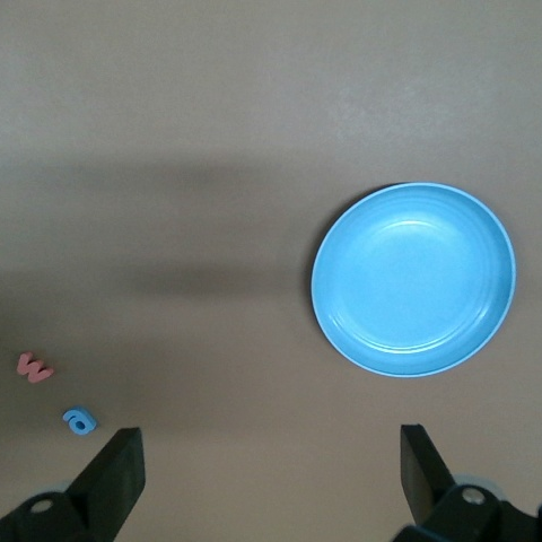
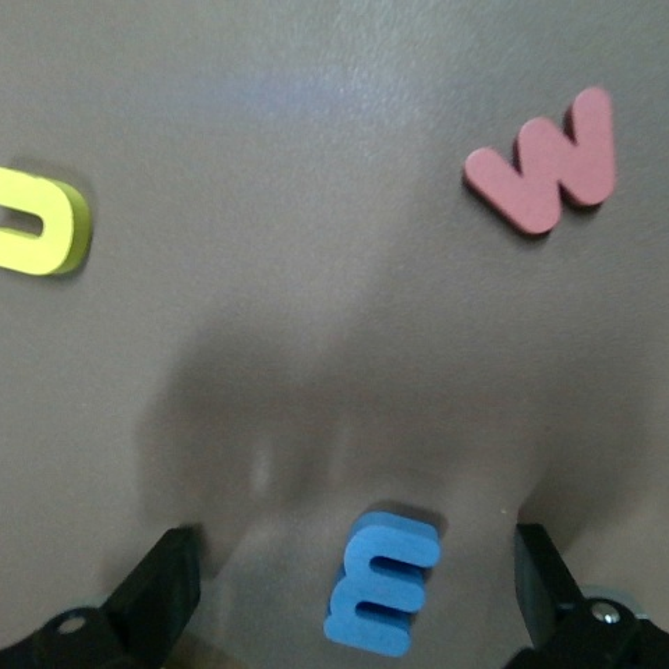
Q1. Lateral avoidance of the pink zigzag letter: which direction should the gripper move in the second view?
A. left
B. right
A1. A

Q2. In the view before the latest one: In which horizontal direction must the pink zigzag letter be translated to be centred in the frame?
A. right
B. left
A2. A

